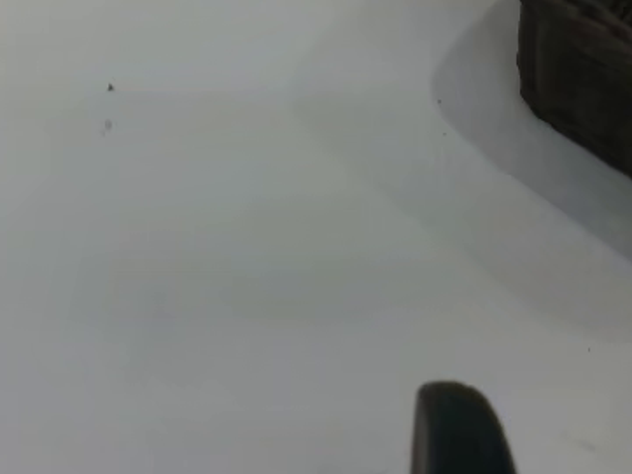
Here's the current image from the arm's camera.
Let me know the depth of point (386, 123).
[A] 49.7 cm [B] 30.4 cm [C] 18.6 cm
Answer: A
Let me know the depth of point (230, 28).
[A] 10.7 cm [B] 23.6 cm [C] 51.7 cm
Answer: C
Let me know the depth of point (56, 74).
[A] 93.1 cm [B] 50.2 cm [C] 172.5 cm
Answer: B
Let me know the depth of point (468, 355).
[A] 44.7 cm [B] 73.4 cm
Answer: A
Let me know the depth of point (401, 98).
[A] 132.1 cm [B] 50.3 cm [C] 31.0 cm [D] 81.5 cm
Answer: B
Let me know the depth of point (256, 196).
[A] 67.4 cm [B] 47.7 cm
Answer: B
